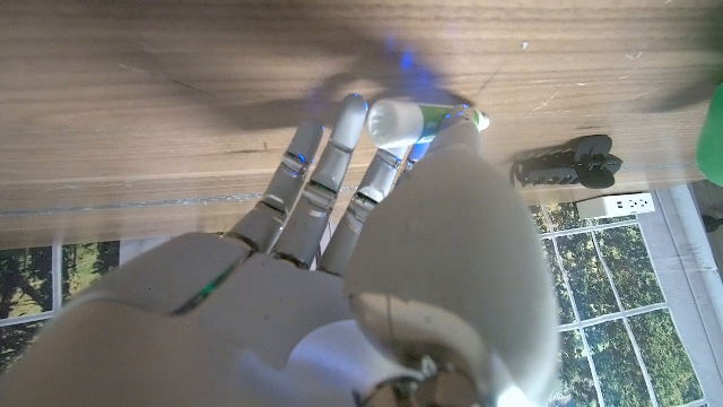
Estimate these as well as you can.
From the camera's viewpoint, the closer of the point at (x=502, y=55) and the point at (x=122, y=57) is the point at (x=122, y=57).
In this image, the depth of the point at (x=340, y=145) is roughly 124 mm.
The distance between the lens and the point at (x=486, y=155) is 253 mm.
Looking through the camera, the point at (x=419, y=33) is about 105 mm away.
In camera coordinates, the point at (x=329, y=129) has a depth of 172 mm.
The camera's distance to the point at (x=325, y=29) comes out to 99 mm.
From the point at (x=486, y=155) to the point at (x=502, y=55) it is 141 mm.
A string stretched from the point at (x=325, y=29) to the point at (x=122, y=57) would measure 82 mm.
